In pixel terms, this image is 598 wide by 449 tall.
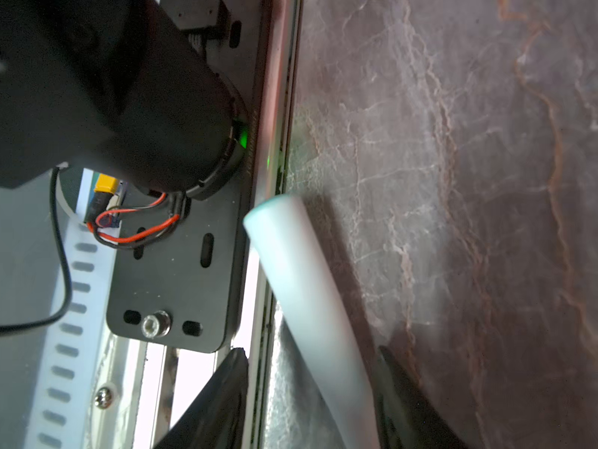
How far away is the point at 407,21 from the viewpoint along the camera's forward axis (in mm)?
124

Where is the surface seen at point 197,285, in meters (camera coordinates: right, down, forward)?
(-0.049, 0.027, 0.123)

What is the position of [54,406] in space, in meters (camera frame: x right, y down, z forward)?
(-0.135, 0.094, 0.145)

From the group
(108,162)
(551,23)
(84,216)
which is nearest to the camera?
(108,162)

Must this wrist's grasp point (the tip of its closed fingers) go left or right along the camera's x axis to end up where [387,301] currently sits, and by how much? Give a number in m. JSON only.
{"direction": "right", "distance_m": 0.036}

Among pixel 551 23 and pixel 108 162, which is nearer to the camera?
pixel 108 162

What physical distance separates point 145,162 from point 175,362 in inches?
3.80

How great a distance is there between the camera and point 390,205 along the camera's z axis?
11.7 cm

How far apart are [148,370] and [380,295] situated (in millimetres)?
124

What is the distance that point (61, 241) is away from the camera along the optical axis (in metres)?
0.157

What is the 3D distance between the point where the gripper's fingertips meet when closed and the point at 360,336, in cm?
3.0

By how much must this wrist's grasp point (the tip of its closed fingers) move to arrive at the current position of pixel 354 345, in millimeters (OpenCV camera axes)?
(19, -4, 5)

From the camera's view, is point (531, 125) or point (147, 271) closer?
point (531, 125)

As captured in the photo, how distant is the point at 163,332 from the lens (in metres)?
0.123

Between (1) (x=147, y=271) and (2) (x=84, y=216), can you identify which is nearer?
(1) (x=147, y=271)

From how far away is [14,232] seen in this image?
16.5cm

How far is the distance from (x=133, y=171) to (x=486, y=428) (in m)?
0.166

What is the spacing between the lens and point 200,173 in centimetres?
11.7

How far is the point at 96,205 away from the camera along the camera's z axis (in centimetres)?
14.5

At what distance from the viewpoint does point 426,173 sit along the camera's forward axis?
114 millimetres

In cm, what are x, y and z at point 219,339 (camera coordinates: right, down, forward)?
(-3.6, 4.9, 11.8)

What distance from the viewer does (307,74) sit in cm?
13.4

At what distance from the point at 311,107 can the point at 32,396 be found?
0.217 meters

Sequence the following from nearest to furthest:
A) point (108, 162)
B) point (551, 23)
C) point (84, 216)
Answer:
1. point (108, 162)
2. point (551, 23)
3. point (84, 216)

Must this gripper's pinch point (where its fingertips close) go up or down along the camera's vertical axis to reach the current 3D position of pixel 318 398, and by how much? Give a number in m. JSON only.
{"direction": "down", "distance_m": 0.024}

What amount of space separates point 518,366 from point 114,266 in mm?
190

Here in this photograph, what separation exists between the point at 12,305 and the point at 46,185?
0.071 metres
